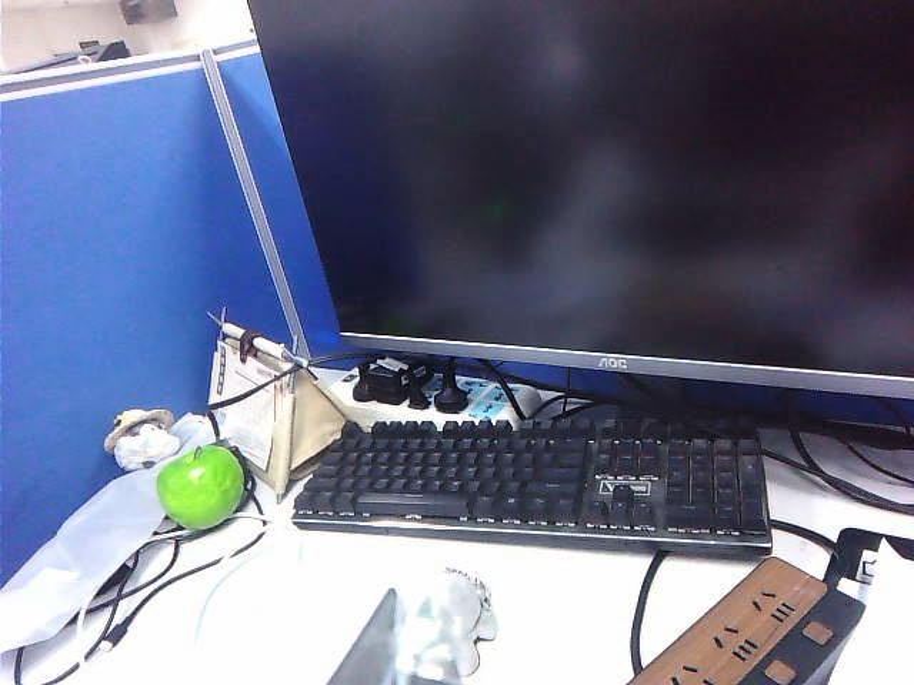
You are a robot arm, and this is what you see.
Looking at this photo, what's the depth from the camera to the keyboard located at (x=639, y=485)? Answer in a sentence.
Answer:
It's about 55.8 centimeters away.
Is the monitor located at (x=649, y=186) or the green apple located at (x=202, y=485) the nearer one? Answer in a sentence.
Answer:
The closer one is the monitor.
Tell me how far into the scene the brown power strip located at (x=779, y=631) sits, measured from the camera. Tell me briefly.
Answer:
Roughly 41.4 centimeters from the viewpoint.
